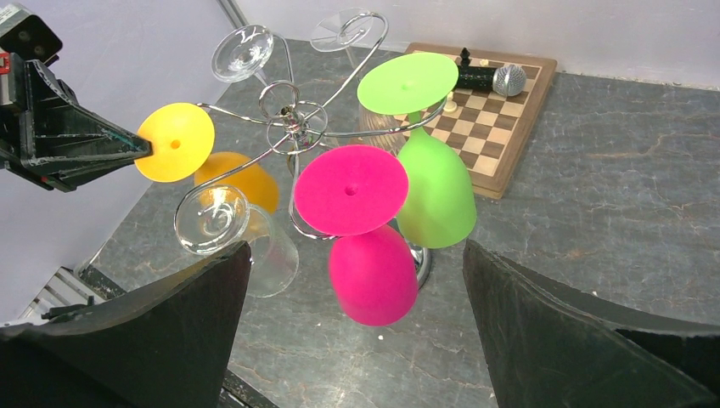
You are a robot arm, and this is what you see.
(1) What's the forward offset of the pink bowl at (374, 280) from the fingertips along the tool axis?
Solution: 5.9 centimeters.
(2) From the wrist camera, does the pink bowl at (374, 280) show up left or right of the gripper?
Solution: Right.
